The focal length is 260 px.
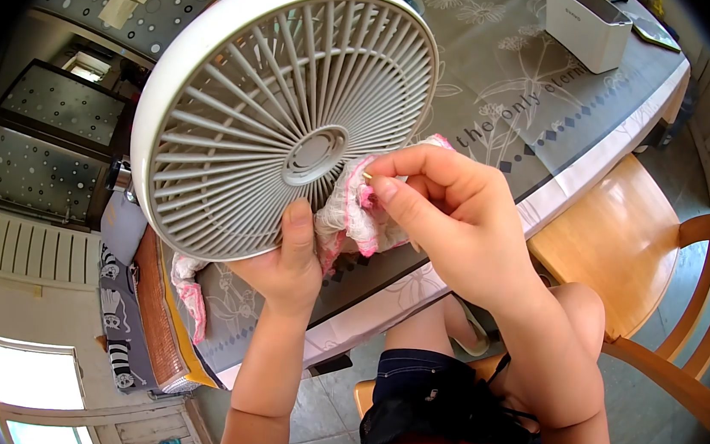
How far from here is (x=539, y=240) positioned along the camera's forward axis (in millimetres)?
474

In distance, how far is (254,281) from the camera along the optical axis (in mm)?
179

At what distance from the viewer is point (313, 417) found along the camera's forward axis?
41.59 inches

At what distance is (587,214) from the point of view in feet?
1.38

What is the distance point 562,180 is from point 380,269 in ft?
0.70

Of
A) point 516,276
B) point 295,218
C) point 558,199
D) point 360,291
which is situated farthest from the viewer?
point 360,291

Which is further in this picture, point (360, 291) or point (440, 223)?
point (360, 291)

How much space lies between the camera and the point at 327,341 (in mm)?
275

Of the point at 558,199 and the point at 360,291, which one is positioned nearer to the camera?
the point at 558,199

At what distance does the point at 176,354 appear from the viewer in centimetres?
106.1

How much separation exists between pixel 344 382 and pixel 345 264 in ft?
3.30

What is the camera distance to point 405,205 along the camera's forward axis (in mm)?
141

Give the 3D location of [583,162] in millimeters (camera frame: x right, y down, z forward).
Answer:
(233, -68, 188)

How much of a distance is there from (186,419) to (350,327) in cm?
249.4

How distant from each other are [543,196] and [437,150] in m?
0.15

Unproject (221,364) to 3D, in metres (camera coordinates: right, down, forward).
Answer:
(-0.223, 0.232, 0.347)

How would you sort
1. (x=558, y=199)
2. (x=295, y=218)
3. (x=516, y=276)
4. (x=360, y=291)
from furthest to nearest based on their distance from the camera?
(x=360, y=291)
(x=558, y=199)
(x=295, y=218)
(x=516, y=276)

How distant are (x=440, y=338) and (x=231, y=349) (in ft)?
1.34

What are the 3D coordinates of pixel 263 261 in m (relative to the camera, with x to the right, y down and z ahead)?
(-0.065, 0.028, 0.178)

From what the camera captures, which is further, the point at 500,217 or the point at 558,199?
the point at 558,199

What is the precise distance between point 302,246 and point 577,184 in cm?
26.3

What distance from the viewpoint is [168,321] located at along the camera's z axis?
1.13 metres

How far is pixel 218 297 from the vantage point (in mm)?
373
